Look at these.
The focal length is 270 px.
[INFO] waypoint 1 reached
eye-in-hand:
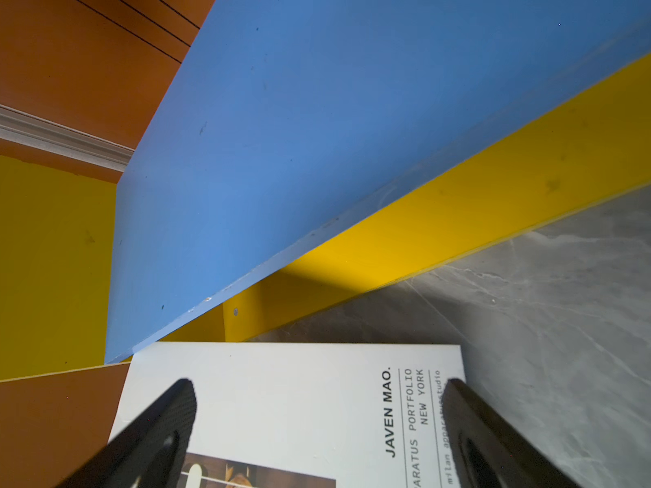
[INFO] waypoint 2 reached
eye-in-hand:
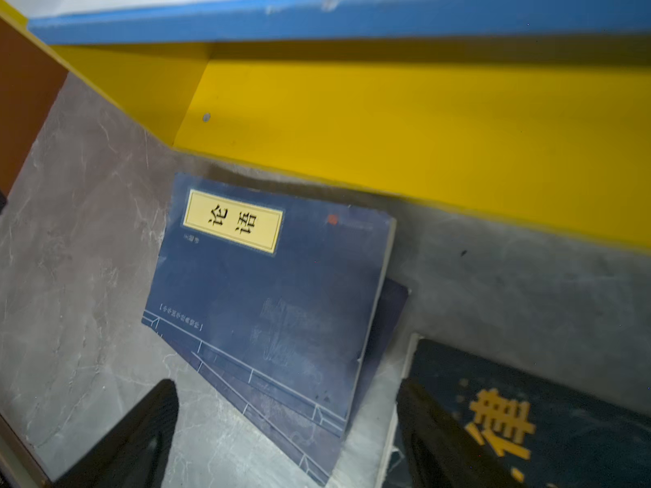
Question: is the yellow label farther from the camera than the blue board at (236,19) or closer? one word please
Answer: farther

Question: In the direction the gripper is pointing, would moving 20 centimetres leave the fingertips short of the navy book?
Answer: Nope.

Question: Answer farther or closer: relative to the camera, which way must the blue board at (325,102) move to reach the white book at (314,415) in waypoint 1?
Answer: farther

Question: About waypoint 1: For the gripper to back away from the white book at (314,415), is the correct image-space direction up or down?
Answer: up

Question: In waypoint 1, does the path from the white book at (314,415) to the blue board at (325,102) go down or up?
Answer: up

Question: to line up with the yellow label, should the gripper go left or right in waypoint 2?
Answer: left

